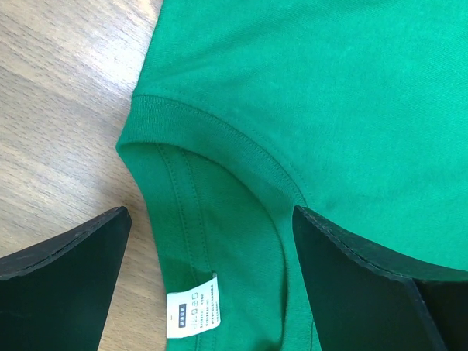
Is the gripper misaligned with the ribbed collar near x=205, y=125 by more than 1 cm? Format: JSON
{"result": true}
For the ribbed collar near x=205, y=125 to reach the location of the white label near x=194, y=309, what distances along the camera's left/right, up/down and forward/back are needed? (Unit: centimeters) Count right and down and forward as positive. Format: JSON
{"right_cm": -0.6, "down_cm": 9.6, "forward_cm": 1.1}
